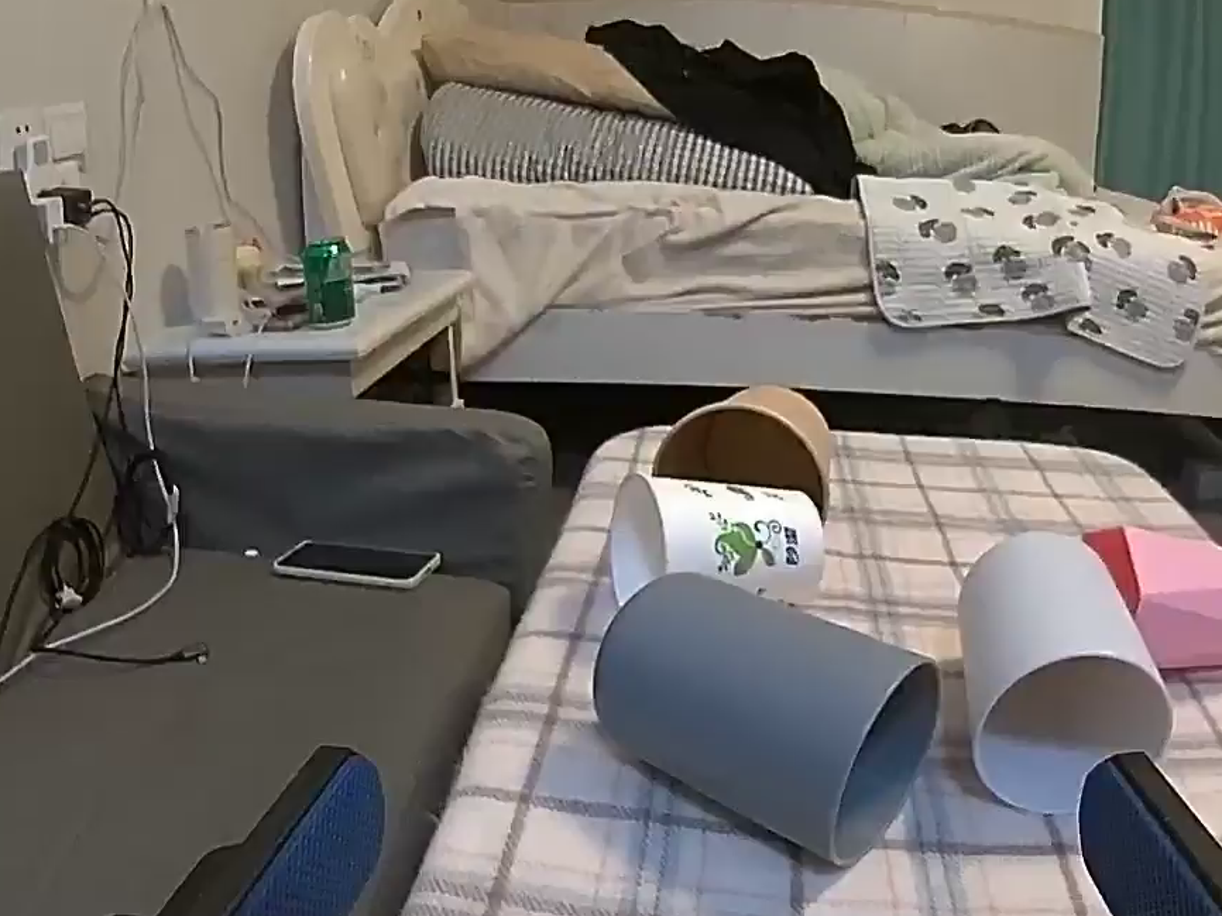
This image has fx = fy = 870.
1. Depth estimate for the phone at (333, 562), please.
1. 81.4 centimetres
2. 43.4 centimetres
1
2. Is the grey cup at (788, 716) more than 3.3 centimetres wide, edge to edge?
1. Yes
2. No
1
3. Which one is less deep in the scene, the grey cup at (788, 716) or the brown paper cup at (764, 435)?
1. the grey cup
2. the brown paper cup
1
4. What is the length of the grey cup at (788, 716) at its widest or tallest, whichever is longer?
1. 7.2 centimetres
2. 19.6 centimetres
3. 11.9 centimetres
3
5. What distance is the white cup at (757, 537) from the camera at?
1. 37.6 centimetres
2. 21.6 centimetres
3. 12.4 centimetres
1
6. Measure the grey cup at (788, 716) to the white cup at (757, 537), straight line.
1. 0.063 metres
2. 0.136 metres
2
